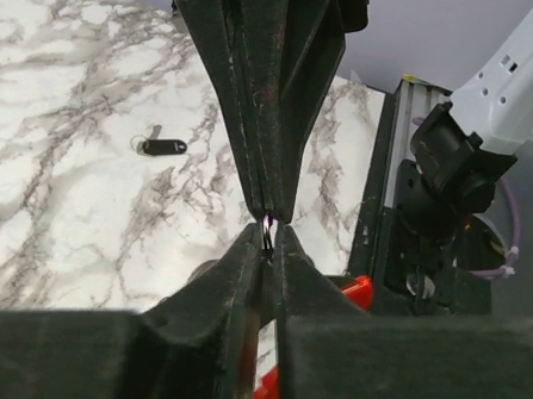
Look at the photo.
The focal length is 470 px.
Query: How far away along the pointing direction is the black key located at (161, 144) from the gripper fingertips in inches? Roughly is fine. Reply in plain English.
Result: The gripper's remaining advance to be level with the black key located at (161, 144) is 11 in.
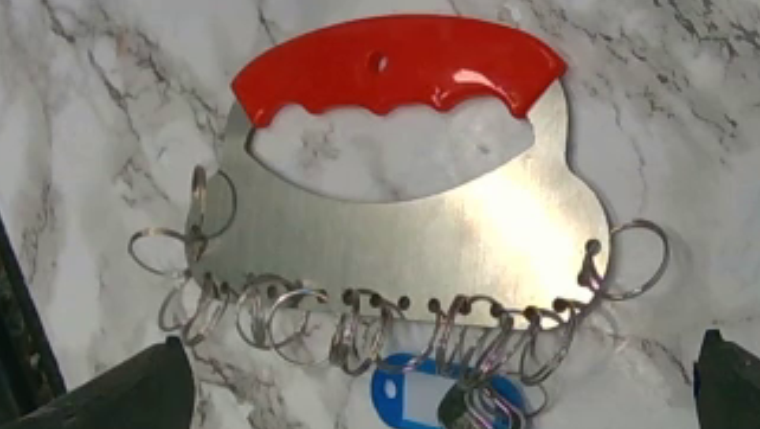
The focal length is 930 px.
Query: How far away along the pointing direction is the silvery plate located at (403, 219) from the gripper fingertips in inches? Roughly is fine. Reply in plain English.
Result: The gripper's remaining advance to be level with the silvery plate located at (403, 219) is 4 in.
